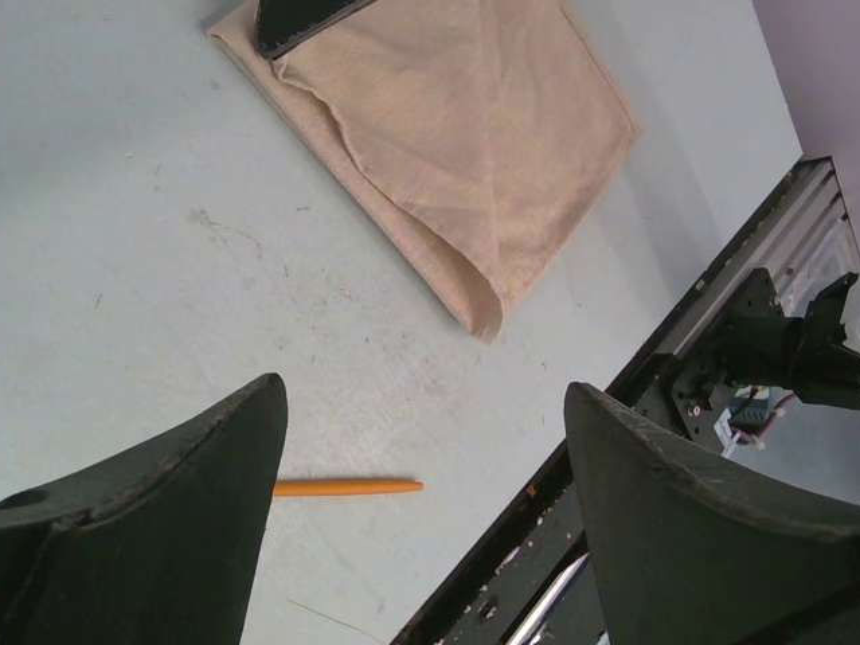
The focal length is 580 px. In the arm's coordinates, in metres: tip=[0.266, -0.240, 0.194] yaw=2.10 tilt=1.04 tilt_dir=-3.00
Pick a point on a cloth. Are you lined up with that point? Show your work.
Cloth: at (452, 101)
Spot straight below the gripper: (238, 374)
Offset right in the picture: about 0.133 m
Offset up in the picture: about 0.175 m
Picture right, in the arm's axes = (cos(yaw), sin(yaw)) = (cos(2.10), sin(2.10)) = (-0.505, 0.863)
Picture up, in the arm's axes = (-sin(yaw), cos(yaw)) = (-0.863, -0.505)
Move = offset right * picture right + offset up * picture up = 0.133 * (-0.505, 0.863) + 0.175 * (-0.863, -0.505) = (-0.218, 0.026) m
Goal = tip + move = (0.266, -0.240) + (-0.218, 0.026) = (0.048, -0.214) m
Distance to move = sqrt((-0.218)^2 + 0.026^2) = 0.220 m
Lined up (within 0.02 m)? 0.220 >= 0.02, so no
